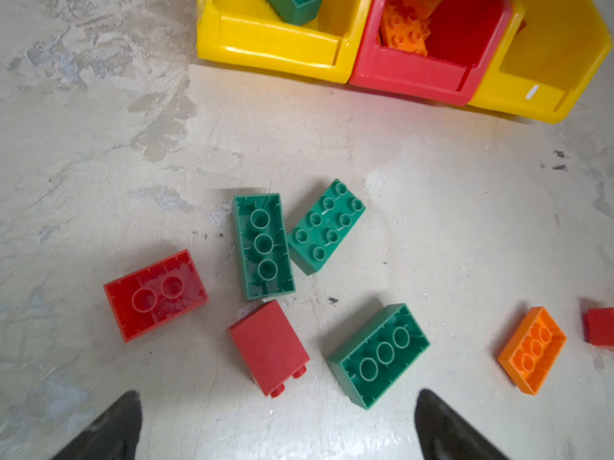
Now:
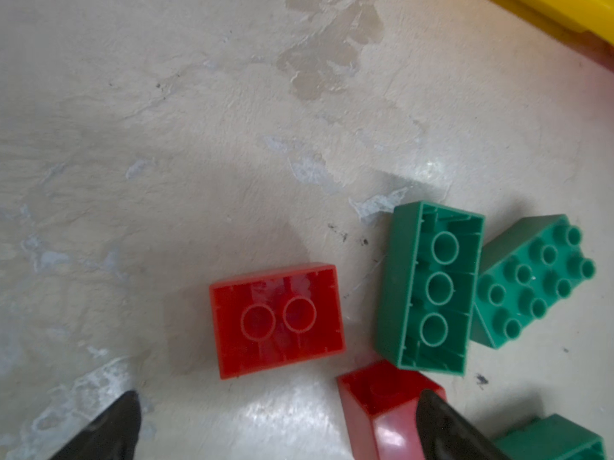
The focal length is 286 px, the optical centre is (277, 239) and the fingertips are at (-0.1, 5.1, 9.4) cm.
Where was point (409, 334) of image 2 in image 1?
[253, 277]
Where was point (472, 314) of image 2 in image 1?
[290, 253]
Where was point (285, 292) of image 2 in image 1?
[159, 276]
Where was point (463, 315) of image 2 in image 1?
[284, 255]
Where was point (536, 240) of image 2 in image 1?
[322, 197]
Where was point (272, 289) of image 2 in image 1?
[149, 277]
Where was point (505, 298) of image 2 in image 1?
[308, 236]
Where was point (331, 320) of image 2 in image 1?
[194, 283]
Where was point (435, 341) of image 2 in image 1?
[271, 276]
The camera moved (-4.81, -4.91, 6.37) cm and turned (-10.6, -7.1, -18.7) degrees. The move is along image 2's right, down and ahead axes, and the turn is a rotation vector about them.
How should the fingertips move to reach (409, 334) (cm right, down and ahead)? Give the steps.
Same point in image 1: (253, 277)
Lens distortion: small
With the camera's turn undone = (253, 277) rotated by (10.6, 7.1, 18.7) degrees = (286, 221)
Shift in x = 286 − 409 = -123 px
Pixels from centre = 286 − 277 = 9 px
Depth = (focal length × move right − pixels from centre × move ahead) ÷ shift = (286 × (-4.81) − 9 × 6.37) ÷ (-123) = (-1375.66 − 57.33) ÷ (-123) = -1432.99 ÷ (-123) = 11.7 cm
Right of the camera ≈ 5.5 cm
Down from the camera ≈ 3.6 cm
Offset = (right, down, depth) − fingertips = (5.5, 3.6, 11.7) − (-0.1, 5.1, 9.4) = (5.6, -1.5, 2.3) cm
Between the fingers? no
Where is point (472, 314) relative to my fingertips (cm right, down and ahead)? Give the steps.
Same point in image 1: (290, 253)
Lens distortion: small
With the camera's turn undone = (290, 253) rotated by (10.6, 7.1, 18.7) degrees = (329, 210)
Shift in x = 329 − 472 = -143 px
Pixels from centre = 329 − 277 = 52 px
Depth = (focal length × move right − pixels from centre × move ahead) ÷ shift = (286 × (-4.81) − 52 × 6.37) ÷ (-143) = (-1375.66 − 331.24) ÷ (-143) = -1706.9 ÷ (-143) = 11.9 cm
Right of the camera ≈ 8.2 cm
Down from the camera ≈ 3.0 cm
Offset = (right, down, depth) − fingertips = (8.2, 3.0, 11.9) − (-0.1, 5.1, 9.4) = (8.3, -2.1, 2.5) cm
Between the fingers? no
